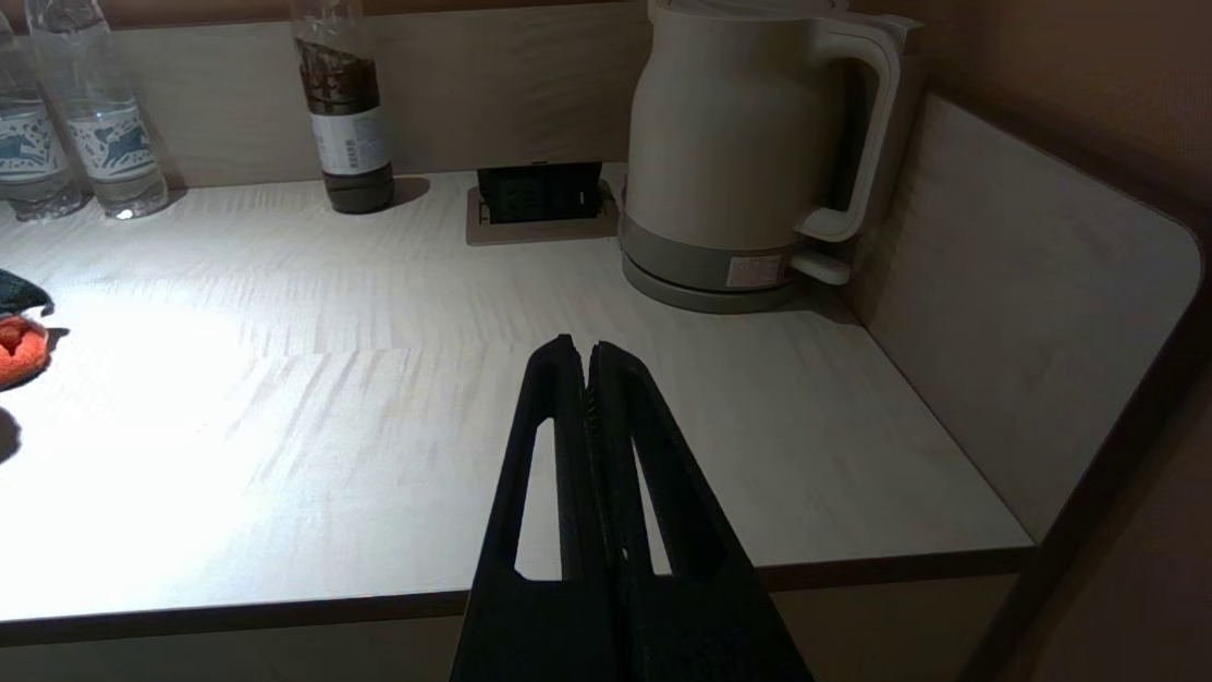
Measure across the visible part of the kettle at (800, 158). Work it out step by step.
Real span ≈ 17.1 cm
Opposite edges: (629, 140), (896, 169)
Apparent span = √((896 − 629)² + (169 − 140)²) = 269 px
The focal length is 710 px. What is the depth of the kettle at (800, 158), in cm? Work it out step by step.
Depth = focal length × real span / apparent span = 710 × 17.1 / 269 = 45.1 cm
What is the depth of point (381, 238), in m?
0.617
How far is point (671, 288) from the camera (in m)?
0.499
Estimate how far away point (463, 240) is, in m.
0.606
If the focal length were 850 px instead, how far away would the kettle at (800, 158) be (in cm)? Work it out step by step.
Depth = focal length × real span / apparent span = 850 × 17.1 / 269 = 54.0 cm
